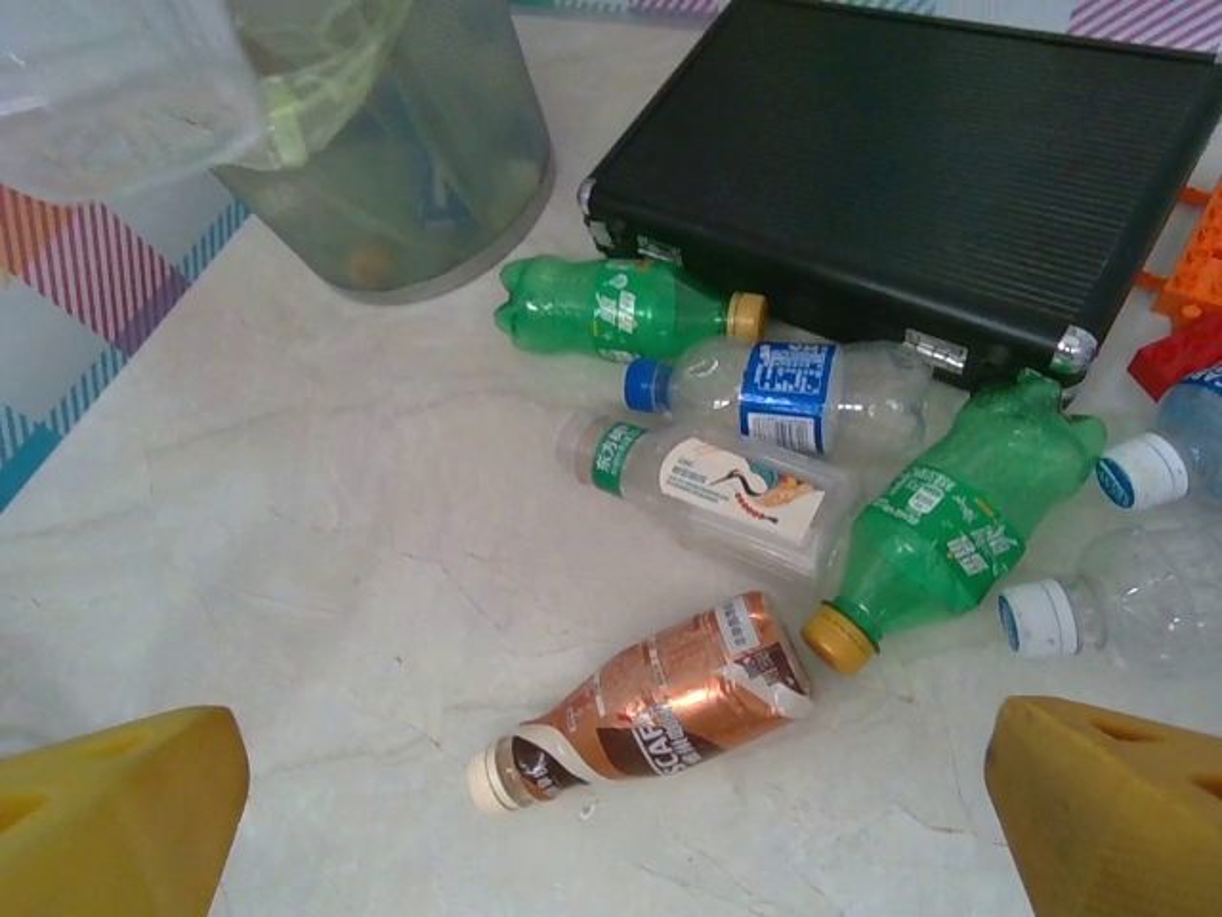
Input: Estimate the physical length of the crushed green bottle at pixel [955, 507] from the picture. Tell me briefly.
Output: It's 15.1 cm long.
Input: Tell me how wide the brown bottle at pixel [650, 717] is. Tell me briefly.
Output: Close to 5.3 cm.
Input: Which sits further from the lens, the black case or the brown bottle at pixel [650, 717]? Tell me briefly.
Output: The more distant is the black case.
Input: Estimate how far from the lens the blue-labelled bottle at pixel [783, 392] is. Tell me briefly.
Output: Depth: 36.9 cm.
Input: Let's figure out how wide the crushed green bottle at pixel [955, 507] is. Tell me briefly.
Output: Looks like 6.0 cm.
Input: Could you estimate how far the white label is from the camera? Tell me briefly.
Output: Approximately 35.3 cm.
